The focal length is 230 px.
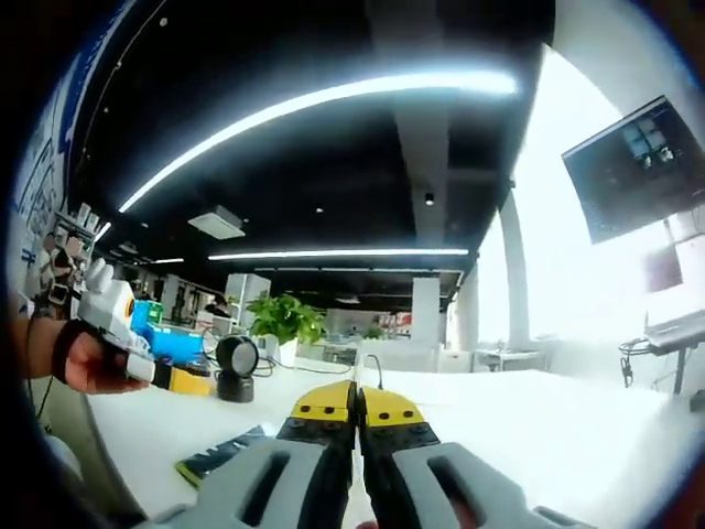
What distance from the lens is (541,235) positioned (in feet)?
5.470

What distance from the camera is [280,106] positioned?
58.31 inches

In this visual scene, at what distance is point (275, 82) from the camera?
4.796ft

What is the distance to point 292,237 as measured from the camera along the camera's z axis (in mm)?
4124

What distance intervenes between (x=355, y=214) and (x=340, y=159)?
1.082 m

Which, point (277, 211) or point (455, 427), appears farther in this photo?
point (277, 211)

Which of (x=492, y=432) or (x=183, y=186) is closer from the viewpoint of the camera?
(x=492, y=432)

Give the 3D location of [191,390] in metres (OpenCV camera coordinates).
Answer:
(-0.339, 0.230, 0.313)

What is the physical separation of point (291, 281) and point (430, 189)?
412.3cm

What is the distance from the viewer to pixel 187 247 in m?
4.524

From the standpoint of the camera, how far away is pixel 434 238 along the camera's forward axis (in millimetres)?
3826

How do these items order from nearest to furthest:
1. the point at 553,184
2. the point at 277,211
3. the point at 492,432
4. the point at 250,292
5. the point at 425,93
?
the point at 492,432 < the point at 553,184 < the point at 425,93 < the point at 277,211 < the point at 250,292

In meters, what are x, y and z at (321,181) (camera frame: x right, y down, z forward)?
(-0.577, -1.160, 2.798)

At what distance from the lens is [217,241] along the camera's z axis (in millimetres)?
4277

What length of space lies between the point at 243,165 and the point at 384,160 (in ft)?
5.867

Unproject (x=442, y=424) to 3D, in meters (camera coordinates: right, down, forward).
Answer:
(0.144, 0.290, 0.356)

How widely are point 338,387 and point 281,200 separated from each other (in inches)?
136.90

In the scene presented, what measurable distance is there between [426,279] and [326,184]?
3.594 m

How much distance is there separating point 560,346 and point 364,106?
8.477ft

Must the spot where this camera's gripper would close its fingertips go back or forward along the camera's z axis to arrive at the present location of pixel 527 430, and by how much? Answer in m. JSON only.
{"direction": "forward", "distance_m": 0.132}

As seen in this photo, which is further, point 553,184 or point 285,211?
point 285,211

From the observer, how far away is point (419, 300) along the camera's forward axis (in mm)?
5406

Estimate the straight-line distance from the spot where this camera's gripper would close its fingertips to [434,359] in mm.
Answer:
1165

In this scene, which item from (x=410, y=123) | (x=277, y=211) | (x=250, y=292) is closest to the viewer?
(x=410, y=123)

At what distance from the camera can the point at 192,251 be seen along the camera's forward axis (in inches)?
180.17

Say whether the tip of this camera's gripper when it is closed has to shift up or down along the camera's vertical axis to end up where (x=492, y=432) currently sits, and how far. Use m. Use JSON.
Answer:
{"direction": "down", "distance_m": 0.221}

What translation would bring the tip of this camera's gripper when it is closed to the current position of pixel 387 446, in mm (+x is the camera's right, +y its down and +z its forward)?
(-5, 1, -68)
